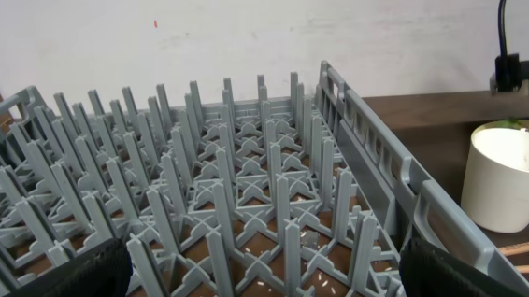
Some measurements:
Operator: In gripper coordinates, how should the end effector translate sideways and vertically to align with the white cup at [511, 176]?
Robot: Right: 22.0 cm / down: 6.6 cm.
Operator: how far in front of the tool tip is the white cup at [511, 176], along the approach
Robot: 15.5 cm.
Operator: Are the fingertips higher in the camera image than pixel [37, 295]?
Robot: Yes.
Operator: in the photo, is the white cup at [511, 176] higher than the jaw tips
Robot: Yes.
